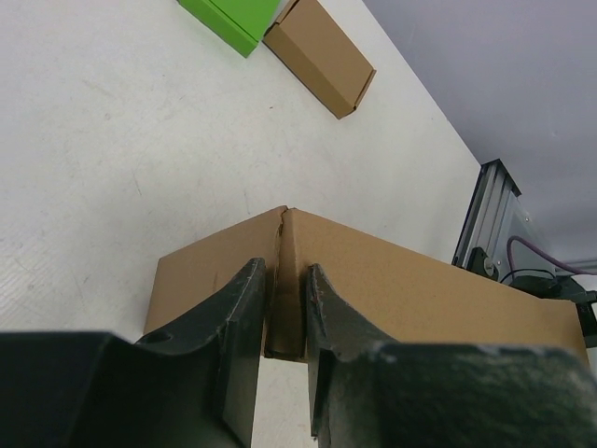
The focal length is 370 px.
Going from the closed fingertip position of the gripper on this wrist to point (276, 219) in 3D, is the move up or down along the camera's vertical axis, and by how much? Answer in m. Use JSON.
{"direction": "up", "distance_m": 0.021}

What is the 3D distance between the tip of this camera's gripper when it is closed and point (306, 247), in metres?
0.014

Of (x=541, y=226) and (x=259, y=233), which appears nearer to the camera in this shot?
(x=259, y=233)

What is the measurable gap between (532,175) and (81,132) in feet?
2.362

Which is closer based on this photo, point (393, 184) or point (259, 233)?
point (259, 233)

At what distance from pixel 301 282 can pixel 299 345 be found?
24 mm

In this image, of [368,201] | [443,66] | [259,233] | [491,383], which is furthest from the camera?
[443,66]

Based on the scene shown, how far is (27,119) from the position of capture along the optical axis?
0.849 ft

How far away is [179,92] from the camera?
33.2cm

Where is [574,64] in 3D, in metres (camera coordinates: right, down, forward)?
(0.397, -0.234, 0.519)

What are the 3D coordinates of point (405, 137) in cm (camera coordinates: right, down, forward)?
(15.6, -13.0, 52.6)

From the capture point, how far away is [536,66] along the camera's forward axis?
543 mm

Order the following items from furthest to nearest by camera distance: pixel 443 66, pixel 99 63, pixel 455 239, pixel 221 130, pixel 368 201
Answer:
pixel 443 66, pixel 455 239, pixel 368 201, pixel 221 130, pixel 99 63

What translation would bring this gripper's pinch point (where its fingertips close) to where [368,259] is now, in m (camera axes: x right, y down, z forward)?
(0.040, -0.002, 0.026)

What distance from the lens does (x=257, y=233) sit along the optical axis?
16.8cm

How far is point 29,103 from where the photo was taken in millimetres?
261

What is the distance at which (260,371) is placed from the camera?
1.077ft

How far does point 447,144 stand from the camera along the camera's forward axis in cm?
59.3

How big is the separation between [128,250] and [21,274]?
0.068m

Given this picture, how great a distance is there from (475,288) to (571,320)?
141 millimetres

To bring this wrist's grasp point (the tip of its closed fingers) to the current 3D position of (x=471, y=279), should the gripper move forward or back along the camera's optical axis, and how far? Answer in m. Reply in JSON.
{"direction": "forward", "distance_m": 0.077}

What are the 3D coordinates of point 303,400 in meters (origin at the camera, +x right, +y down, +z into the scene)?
(0.007, 0.165, 0.349)

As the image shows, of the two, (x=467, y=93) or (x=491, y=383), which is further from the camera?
(x=467, y=93)

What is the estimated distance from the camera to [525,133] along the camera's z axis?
2.045 feet

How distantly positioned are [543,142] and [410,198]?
30.3cm

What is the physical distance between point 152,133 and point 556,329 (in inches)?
14.14

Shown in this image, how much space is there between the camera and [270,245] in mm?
155
